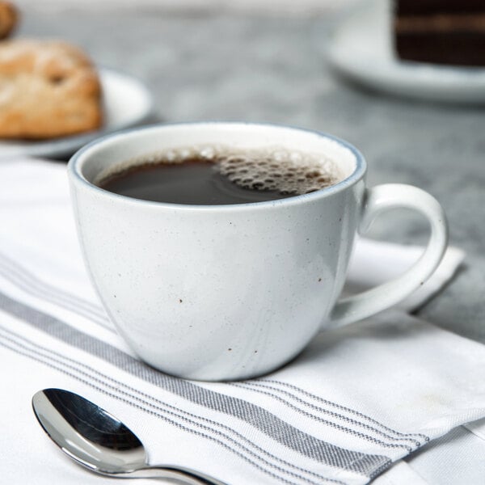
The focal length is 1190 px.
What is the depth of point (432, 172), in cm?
57.3
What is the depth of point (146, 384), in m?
0.379
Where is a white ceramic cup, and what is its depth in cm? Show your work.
Location: (234, 255)
Edges: (85, 258), (444, 251)
Size in pixels = sqrt((444 - 85)**2 + (258 - 251)**2) = 359 px
True size ~ 11.0 cm
Depth = focal length * true size / size in pixels = 1190 * 11.0 / 359 = 36.5 cm
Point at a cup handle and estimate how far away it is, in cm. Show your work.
Location: (414, 272)
Edges: (351, 322), (422, 190)
Size in pixels = sqrt((422 - 351)**2 + (322 - 190)**2) = 150 px
True size ~ 4.9 cm
Depth = focal length * true size / size in pixels = 1190 * 4.9 / 150 = 38.9 cm
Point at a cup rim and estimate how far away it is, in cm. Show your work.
Location: (246, 205)
Edges: (67, 166), (363, 171)
Size in pixels = sqrt((363 - 67)**2 + (171 - 166)**2) = 296 px
True size ~ 9.1 cm
Depth = focal length * true size / size in pixels = 1190 * 9.1 / 296 = 36.6 cm
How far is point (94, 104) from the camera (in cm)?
58.4
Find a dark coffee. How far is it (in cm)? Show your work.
Location: (219, 175)
Edges: (98, 178), (338, 173)
Size in pixels = sqrt((338 - 98)**2 + (178 - 173)**2) = 240 px
True size ~ 8.1 cm
Depth = focal length * true size / size in pixels = 1190 * 8.1 / 240 = 40.2 cm
